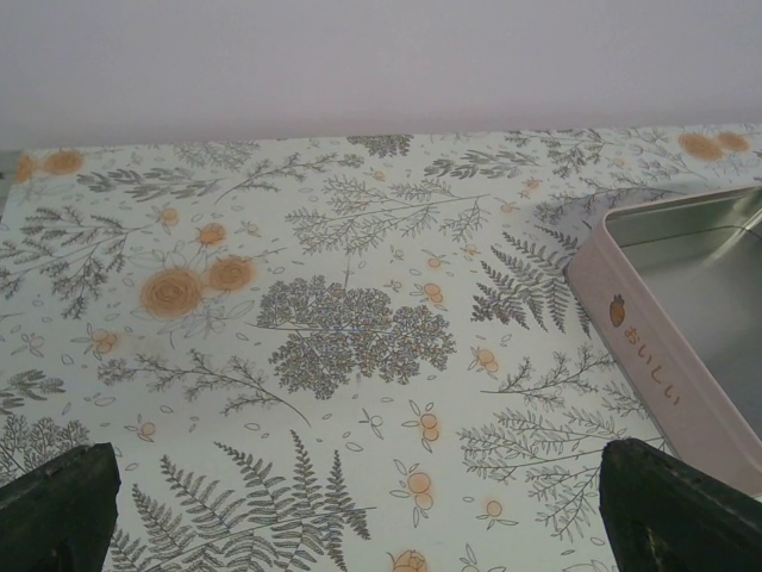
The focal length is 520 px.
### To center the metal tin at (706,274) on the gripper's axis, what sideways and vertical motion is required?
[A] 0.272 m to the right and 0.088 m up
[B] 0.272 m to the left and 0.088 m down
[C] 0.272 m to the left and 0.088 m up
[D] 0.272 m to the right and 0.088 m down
D

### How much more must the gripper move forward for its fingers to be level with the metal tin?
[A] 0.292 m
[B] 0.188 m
A

